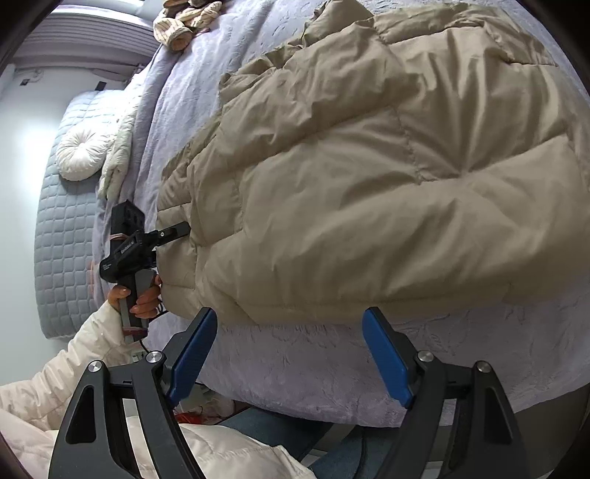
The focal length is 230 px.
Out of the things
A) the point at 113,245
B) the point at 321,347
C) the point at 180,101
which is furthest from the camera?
the point at 180,101

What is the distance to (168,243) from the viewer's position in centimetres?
26.9

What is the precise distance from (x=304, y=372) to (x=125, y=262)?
0.26m

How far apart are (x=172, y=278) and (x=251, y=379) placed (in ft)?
0.56

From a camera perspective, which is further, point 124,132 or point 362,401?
point 124,132

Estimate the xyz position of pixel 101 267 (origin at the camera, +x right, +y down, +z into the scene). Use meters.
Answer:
(-0.263, 0.023, 0.243)

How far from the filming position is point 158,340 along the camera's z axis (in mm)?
486

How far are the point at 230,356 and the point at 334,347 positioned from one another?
16.7 cm

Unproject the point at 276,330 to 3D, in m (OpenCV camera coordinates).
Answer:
(-0.012, 0.087, 0.241)

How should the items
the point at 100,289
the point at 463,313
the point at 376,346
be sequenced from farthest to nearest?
the point at 100,289
the point at 463,313
the point at 376,346

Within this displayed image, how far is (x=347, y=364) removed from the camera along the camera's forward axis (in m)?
0.19

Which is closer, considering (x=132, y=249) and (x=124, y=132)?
(x=132, y=249)

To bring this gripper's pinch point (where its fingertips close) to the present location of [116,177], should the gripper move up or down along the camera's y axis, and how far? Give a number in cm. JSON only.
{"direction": "up", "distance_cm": 26.3}

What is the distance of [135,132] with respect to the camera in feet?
1.78

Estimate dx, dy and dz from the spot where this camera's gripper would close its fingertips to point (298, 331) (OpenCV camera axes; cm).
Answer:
(0.9, 4.5, 9.5)

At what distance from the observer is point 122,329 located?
0.26 meters

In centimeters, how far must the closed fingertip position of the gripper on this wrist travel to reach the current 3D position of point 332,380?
12.2

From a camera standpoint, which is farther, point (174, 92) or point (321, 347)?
point (174, 92)

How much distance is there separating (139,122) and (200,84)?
343mm

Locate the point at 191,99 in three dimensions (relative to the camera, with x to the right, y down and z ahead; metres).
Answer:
(-0.215, -0.340, 0.392)

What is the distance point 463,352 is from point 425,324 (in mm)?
45

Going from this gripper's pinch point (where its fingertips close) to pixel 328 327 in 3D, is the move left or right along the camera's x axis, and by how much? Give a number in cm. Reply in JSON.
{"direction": "right", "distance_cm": 3.7}

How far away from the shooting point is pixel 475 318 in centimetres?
12.5

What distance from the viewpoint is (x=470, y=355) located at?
0.12 metres

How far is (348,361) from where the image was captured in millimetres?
190

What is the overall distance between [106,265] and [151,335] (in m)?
0.38

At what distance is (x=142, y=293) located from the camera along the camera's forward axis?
0.28 meters
